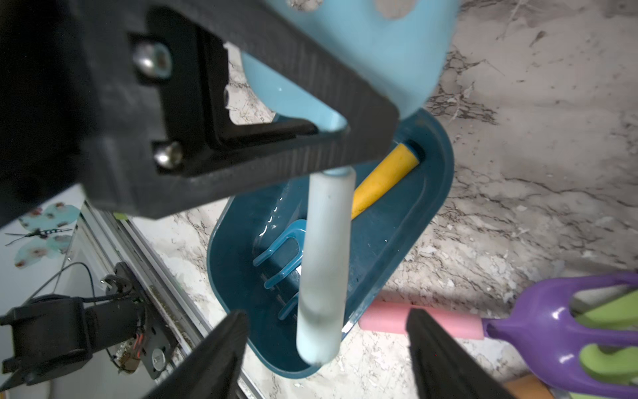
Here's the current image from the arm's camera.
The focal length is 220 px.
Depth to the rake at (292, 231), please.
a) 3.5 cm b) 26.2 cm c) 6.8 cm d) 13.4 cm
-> b)
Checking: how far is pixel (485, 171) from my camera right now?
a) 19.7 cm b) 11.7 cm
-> a)
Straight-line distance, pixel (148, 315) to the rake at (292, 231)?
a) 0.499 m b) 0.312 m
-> b)
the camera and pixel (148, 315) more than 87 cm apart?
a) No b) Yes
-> a)
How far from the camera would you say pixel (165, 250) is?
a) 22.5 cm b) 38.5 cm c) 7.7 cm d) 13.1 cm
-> b)
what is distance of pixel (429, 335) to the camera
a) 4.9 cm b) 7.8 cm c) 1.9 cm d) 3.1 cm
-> b)
